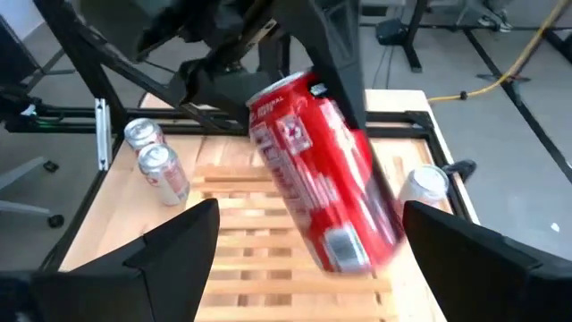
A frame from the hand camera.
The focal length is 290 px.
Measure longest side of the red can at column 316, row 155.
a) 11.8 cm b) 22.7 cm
a
